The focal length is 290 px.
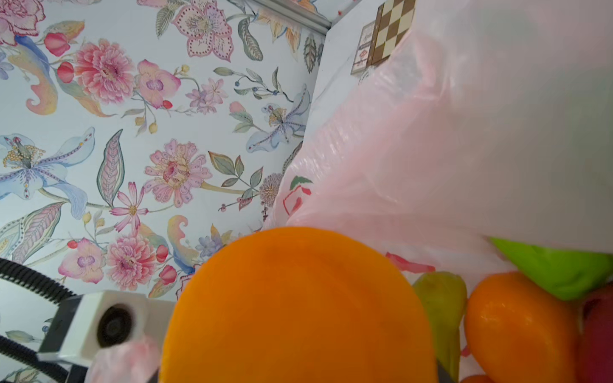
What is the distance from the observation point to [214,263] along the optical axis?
74 mm

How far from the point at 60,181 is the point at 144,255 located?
0.231 meters

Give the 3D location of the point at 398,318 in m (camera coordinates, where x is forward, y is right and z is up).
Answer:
(0.069, 0.021, -0.027)

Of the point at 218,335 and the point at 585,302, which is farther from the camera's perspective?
the point at 585,302

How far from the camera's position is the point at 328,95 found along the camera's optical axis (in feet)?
2.137

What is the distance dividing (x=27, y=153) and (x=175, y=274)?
1.292 ft

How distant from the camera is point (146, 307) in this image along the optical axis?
174mm

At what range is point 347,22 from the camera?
0.638 meters

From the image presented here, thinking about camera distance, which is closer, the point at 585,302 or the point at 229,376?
the point at 229,376

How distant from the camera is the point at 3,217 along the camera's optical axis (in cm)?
56.3

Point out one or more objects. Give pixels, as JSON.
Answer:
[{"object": "smooth orange", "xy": [296, 325]}]

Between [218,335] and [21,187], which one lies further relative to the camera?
[21,187]

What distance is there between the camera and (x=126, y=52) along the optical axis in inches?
24.26

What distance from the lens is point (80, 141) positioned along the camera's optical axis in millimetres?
601

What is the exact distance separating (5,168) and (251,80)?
55.1 cm

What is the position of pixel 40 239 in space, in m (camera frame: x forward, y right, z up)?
(0.591, -0.565, -0.094)

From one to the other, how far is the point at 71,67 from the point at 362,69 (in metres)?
0.615

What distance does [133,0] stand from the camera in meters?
0.609
